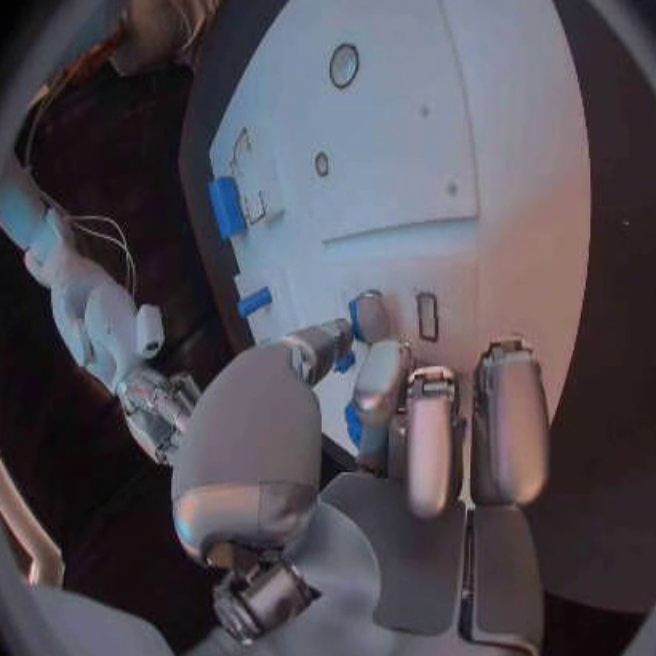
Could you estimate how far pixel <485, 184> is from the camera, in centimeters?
7.2 centimeters
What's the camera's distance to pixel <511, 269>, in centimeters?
7.5 centimeters
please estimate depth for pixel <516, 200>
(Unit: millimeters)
64 millimeters
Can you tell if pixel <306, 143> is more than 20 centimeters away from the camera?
no
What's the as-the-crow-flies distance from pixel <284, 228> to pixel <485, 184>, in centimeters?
16.4 centimeters
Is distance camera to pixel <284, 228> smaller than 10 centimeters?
no
